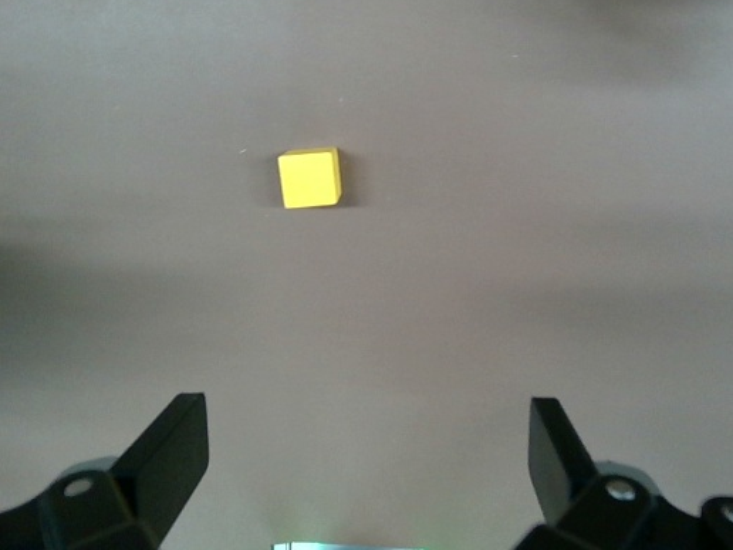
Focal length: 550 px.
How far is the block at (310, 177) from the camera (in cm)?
51.3
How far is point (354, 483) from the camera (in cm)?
63.6
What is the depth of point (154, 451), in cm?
12.0
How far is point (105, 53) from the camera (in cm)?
53.1
